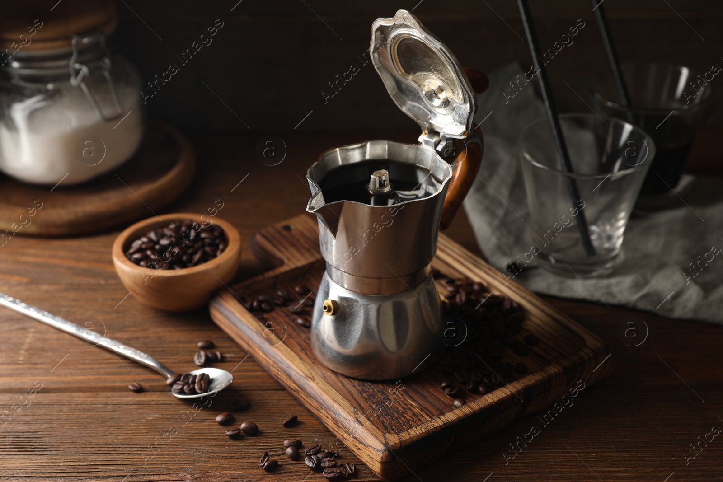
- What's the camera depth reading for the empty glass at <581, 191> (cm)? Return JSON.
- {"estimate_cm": 69.1}
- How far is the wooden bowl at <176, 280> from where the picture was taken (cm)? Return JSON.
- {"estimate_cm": 64.3}
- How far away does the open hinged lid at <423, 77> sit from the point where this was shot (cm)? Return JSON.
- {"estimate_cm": 58.7}
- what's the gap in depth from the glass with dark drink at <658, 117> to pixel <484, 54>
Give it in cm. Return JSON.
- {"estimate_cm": 12.1}
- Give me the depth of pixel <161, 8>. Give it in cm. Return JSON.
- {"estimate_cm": 85.0}
